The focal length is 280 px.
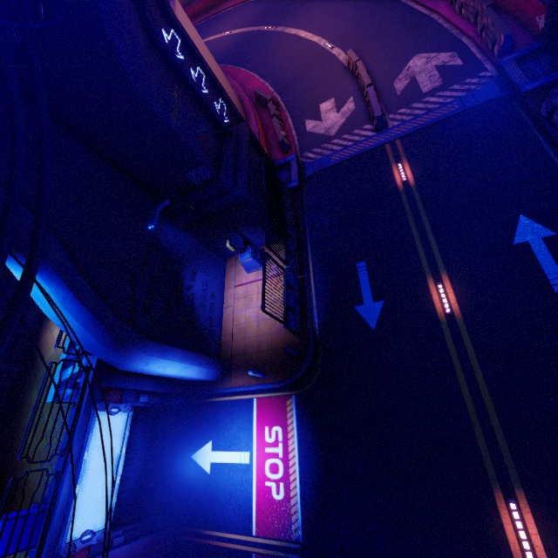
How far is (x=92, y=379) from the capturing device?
936 centimetres

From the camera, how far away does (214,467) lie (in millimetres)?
11219

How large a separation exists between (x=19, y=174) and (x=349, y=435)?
35.3ft

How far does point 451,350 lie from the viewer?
906cm

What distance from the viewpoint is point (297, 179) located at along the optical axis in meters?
15.0

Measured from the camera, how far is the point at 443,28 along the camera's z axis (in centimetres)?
1510

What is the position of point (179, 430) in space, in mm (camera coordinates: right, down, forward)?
(-4543, 6883, 12695)

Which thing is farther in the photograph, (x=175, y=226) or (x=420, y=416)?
(x=175, y=226)

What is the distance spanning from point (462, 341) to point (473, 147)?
8112 mm

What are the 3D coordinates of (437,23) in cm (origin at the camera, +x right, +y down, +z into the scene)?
(876, -1413, 1545)

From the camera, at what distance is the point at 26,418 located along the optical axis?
35.5 ft

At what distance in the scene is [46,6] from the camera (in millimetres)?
6438

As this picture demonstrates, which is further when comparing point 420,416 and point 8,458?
point 8,458

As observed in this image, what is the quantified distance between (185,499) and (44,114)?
528 inches

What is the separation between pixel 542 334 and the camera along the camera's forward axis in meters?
8.16

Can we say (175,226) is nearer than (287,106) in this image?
Yes

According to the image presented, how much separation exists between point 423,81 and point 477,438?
52.6 feet

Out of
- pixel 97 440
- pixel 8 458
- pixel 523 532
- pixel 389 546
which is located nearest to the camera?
pixel 523 532

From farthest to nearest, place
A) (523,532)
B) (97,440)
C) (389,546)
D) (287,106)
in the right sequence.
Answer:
(287,106) → (97,440) → (389,546) → (523,532)

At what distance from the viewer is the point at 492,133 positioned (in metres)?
11.4

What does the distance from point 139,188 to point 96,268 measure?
404 cm

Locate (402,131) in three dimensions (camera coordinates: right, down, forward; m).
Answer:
(5.97, -7.15, 13.49)

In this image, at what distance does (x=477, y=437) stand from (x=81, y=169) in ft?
47.9
